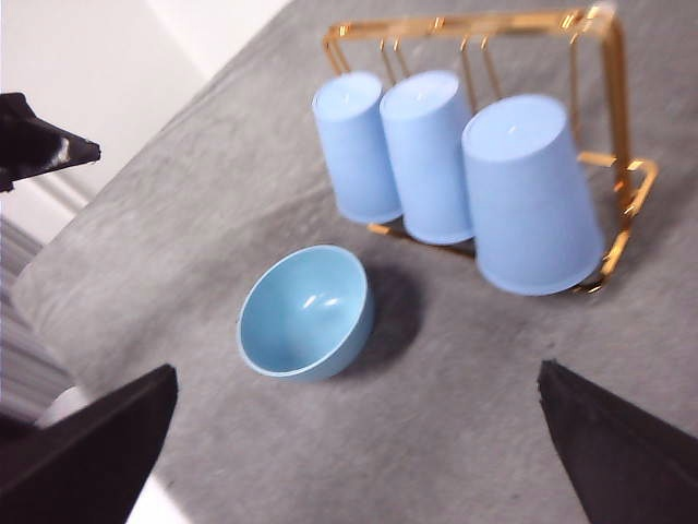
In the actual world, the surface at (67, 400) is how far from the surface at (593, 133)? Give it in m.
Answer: 0.607 metres
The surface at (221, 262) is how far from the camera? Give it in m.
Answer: 0.573 metres
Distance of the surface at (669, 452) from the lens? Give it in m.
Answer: 0.079 metres
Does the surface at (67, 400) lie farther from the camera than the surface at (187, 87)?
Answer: no
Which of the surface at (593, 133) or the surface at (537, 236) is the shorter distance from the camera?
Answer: the surface at (537, 236)
